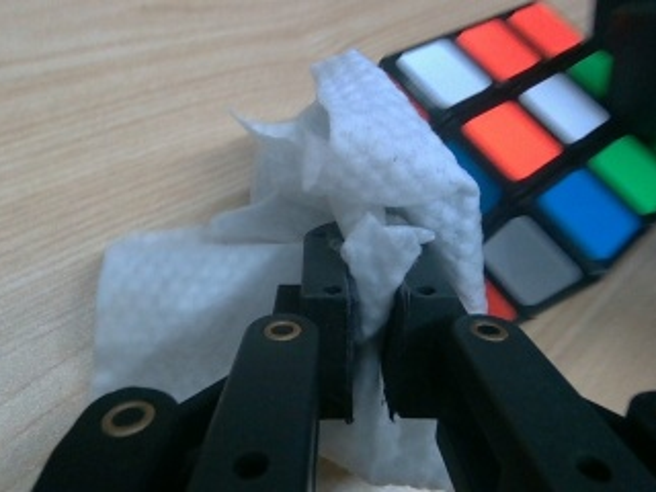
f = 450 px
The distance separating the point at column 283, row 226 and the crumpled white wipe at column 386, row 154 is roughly 3.7 cm.
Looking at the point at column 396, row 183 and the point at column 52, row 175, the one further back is the point at column 52, row 175.
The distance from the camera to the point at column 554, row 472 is 4.5 cm.
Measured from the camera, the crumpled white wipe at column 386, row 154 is 7.5 cm away.
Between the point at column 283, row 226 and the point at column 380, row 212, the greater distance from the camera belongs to the point at column 283, row 226.
